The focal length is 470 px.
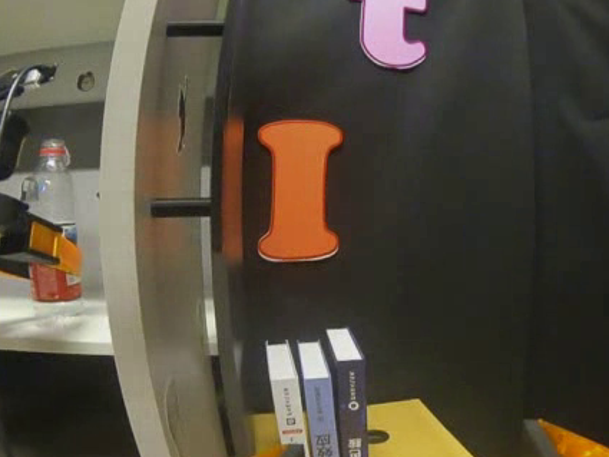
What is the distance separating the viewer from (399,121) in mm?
1002

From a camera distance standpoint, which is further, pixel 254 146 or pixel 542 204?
pixel 542 204

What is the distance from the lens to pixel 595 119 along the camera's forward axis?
88.1 cm

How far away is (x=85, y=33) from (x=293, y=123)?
452mm

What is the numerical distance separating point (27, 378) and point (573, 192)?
4.193 feet

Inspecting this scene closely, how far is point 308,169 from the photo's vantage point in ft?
2.918

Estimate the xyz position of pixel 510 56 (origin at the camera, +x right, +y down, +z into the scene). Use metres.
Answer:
(0.523, -0.530, 1.046)

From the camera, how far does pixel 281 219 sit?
2.832 ft

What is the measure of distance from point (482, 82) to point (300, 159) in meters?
0.542

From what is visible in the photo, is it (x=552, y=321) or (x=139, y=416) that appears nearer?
(x=139, y=416)

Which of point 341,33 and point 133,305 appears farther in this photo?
point 341,33

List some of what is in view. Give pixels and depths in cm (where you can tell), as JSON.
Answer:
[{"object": "bottle", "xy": [53, 215]}, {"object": "shelf", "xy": [80, 330], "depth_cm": 48.6}, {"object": "cabinet", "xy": [39, 7]}]

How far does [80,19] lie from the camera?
60.0 cm

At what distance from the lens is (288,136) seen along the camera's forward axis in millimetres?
870

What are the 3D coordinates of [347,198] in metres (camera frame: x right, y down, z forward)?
(0.092, -0.074, 0.981)

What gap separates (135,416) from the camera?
0.191m

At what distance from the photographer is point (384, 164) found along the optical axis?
0.994m

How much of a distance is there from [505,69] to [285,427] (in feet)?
3.487
